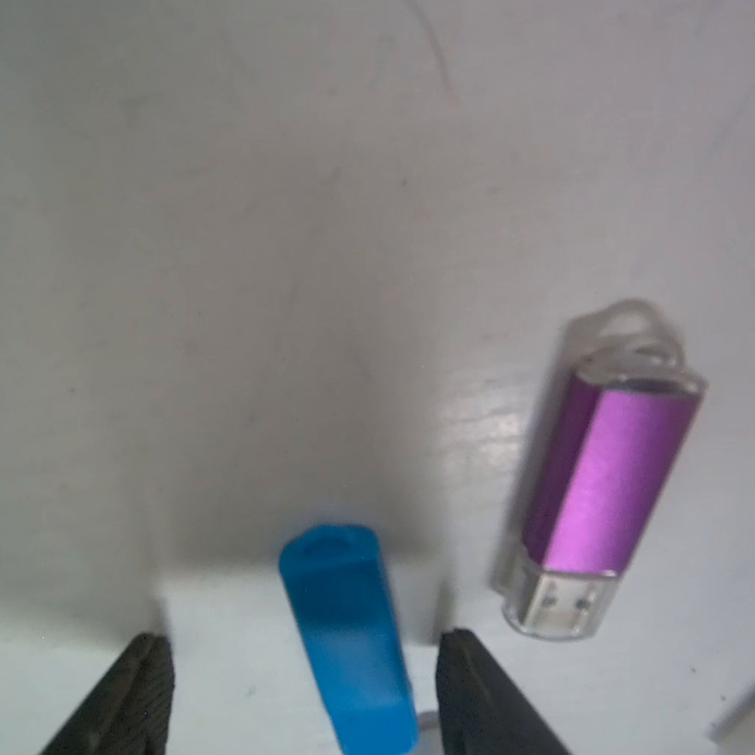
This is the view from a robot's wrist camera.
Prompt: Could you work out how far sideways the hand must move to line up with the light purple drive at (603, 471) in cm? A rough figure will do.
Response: right 4

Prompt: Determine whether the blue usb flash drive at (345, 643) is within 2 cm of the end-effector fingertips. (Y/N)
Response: Y.

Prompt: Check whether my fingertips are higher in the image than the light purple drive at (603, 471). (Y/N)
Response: N.

